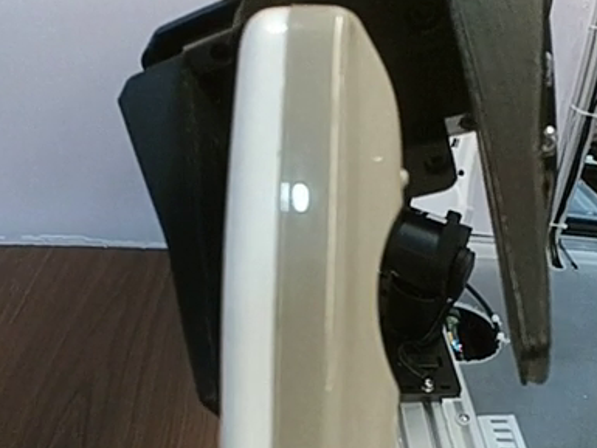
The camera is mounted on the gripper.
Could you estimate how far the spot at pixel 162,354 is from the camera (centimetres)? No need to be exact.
49 cm
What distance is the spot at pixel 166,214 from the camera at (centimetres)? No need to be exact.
10 cm
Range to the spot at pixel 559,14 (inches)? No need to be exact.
22 in
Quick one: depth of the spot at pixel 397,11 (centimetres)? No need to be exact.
11 cm
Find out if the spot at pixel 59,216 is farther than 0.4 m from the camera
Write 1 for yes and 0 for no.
1
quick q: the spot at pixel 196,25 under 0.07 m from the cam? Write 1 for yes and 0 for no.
0
